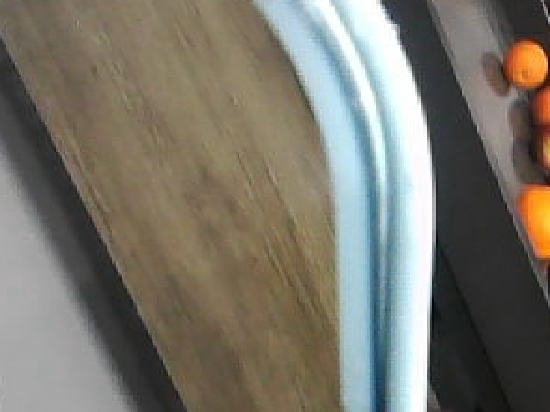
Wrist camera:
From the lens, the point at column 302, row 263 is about 125 cm away.
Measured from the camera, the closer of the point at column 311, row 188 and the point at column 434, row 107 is the point at column 434, row 107.
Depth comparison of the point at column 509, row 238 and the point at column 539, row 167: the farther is the point at column 539, row 167.
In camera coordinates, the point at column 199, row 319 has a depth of 136 cm.
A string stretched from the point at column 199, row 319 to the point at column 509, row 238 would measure 51 cm.
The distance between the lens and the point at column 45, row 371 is 140 cm.
